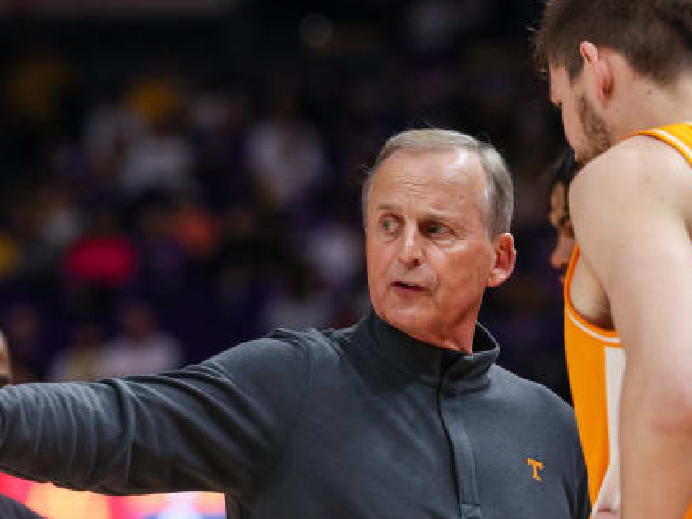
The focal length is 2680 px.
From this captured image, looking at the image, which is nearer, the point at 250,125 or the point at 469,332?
the point at 469,332

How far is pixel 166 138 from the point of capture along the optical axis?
92.3 ft

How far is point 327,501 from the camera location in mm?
6454

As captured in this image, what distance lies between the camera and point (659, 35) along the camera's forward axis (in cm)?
566

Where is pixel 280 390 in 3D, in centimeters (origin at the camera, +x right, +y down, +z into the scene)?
(-16, 32, 657)

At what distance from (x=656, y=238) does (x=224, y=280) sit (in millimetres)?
17944

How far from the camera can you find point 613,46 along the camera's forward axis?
224 inches

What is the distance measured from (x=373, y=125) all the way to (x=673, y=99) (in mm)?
22486

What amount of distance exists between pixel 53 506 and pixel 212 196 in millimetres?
11072

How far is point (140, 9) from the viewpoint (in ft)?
112

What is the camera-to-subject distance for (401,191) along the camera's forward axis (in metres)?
7.17

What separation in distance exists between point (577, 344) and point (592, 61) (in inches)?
23.7

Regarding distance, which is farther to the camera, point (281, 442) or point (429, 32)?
point (429, 32)

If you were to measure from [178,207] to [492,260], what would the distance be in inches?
713

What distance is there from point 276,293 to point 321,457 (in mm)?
15765

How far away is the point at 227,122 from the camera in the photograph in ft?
93.4

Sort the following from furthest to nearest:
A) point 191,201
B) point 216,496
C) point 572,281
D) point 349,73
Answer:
point 349,73
point 191,201
point 216,496
point 572,281

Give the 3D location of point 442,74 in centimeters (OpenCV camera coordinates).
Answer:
(106, -202, 2932)

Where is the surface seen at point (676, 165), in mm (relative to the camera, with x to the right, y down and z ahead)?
(657, -188, 5321)

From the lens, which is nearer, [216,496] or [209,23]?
[216,496]

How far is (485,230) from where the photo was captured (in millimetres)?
7327

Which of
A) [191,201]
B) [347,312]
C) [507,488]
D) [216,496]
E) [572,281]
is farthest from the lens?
[191,201]

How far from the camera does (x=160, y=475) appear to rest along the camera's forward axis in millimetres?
6155
